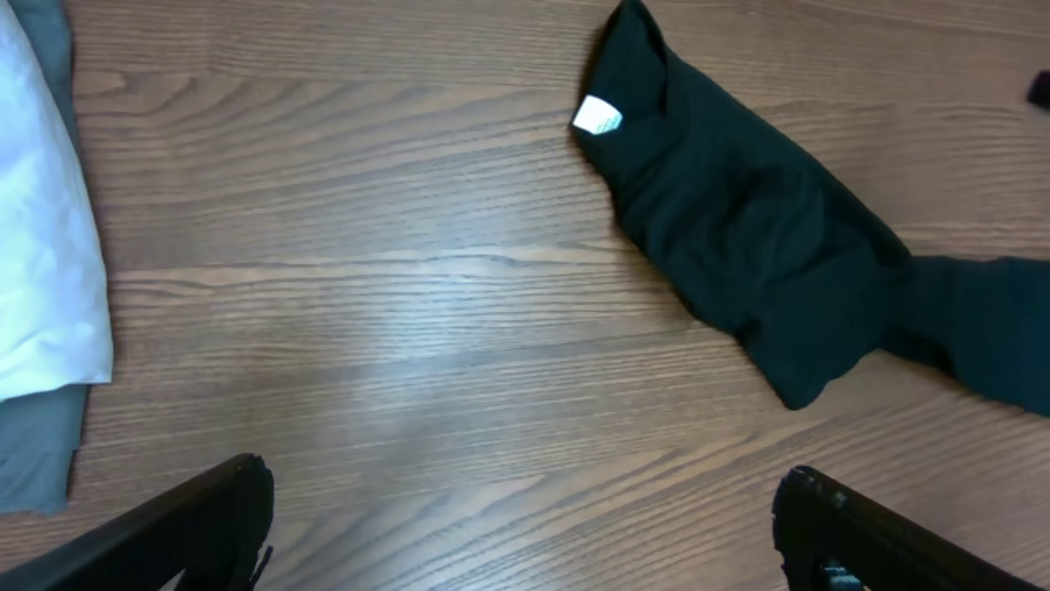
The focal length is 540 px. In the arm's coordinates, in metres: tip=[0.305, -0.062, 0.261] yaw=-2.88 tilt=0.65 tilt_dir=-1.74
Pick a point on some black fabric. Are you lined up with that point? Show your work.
Black fabric: pixel (793, 271)
Spot straight below the gripper: (400, 395)
Gap right in the image ≈ 0.324 m
Gap up in the image ≈ 0.102 m
Image right, in the arm's axes = (cos(yaw), sin(yaw)) = (cos(-2.88), sin(-2.88)) = (-0.966, -0.259)
Image up, in the arm's axes = (-sin(yaw), cos(yaw)) = (0.259, -0.966)
Move = gap right · image right + gap up · image up = 0.324 · (-0.966, -0.259) + 0.102 · (0.259, -0.966) = (-0.287, -0.182) m
Target = tip + move = (0.305, -0.062) + (-0.287, -0.182) = (0.018, -0.244) m
Length of the move = √((-0.287)² + (-0.182)²) = 0.340 m
Lined up (within 0.02 m)? 0.340 ≥ 0.02, so no
